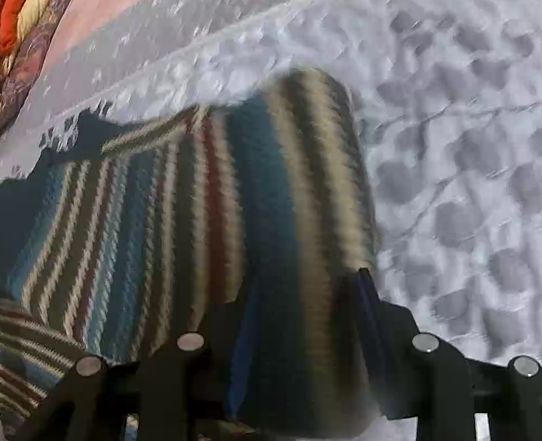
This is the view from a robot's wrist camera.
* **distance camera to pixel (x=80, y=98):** 369 millimetres
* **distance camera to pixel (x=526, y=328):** 117 millimetres
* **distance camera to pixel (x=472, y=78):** 149 millimetres
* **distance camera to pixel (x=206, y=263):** 188 millimetres
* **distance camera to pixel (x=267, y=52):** 226 millimetres
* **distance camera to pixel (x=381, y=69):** 178 millimetres
